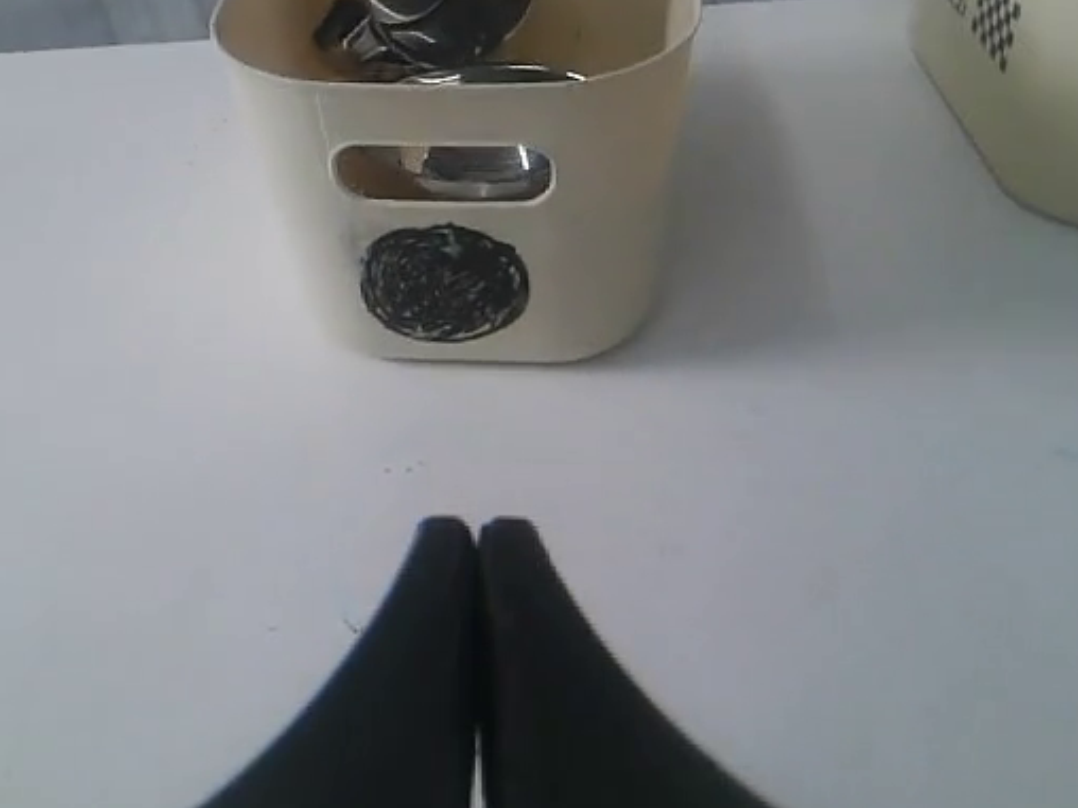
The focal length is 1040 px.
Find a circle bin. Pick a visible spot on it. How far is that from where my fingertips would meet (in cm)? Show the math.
Where the fingertips would meet: at (475, 594), depth ≈ 12.0 cm
Circle bin: at (546, 278), depth ≈ 39.9 cm
Ahead = object depth − fingertip depth = 39.9 − 12.0 = 27.9 cm
Right of the fingertips ≈ 3.1 cm
Down from the fingertips ≈ -4.6 cm
Straight-line distance = √(ahead² + right² + down²) = √(27.9² + 3.1² + (-4.6)²) = 28.4 cm
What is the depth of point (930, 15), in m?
0.57
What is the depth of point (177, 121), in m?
0.62
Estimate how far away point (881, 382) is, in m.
0.42
